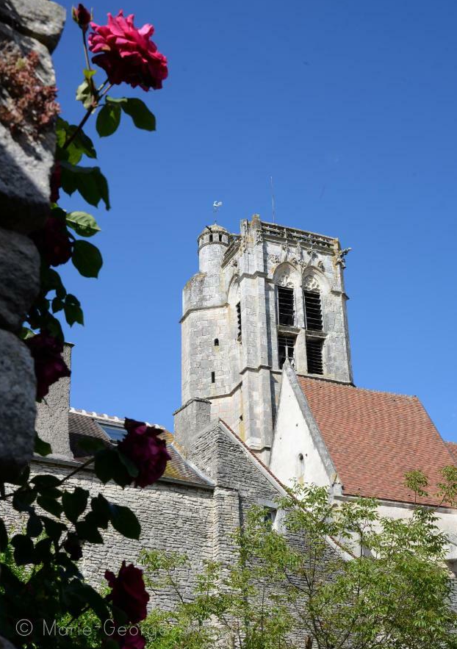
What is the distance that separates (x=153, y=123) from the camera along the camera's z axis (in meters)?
2.36

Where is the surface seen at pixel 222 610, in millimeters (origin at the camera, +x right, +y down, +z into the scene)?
(-78, 3559, 10534)

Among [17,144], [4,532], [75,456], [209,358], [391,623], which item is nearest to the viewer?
[17,144]

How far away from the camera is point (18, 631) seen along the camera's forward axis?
2.22 m

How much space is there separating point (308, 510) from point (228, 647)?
3.88 meters

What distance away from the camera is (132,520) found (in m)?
2.25

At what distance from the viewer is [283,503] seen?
12.5m

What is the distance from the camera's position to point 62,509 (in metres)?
2.37

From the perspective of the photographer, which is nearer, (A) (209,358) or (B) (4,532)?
(B) (4,532)

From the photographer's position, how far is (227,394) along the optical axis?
43.7m

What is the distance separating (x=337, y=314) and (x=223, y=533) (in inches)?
1348

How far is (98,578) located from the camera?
1153 centimetres

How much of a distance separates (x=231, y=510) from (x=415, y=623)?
397 cm

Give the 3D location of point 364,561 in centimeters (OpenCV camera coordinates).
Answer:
(182, 319, 1139)

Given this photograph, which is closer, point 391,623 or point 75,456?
point 391,623

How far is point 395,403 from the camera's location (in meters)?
24.1

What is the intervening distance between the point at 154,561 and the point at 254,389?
31164 mm

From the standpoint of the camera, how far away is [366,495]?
19.4 meters

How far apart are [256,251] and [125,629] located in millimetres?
43722

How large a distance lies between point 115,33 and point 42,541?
4.69 feet

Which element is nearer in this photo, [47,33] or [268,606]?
[47,33]

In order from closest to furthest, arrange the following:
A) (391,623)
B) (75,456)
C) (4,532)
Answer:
(4,532) → (391,623) → (75,456)

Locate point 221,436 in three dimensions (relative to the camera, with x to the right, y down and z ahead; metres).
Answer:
(-0.12, 1.96, 14.83)
